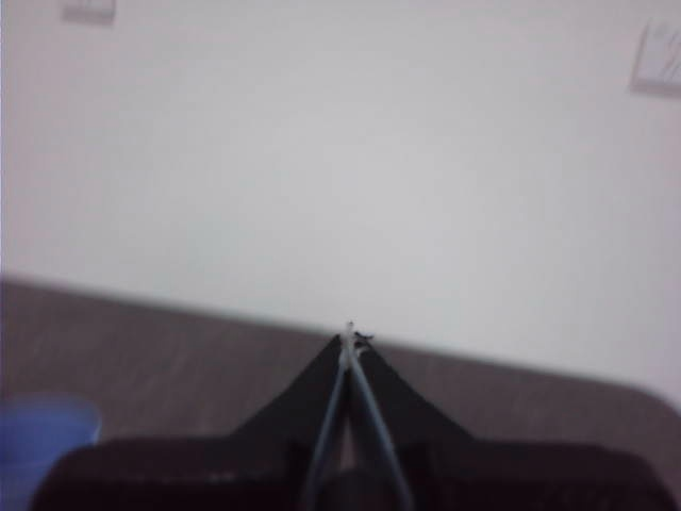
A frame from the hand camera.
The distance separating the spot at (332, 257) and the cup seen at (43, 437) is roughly 19.6 inches.
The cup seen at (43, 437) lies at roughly 12.7 inches from the camera.
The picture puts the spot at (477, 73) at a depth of 27.2 inches.
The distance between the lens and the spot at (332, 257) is 30.4 inches.
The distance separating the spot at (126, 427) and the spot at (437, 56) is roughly 24.2 inches.
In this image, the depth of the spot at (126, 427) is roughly 19.5 inches.
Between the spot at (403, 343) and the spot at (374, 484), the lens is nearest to the spot at (374, 484).
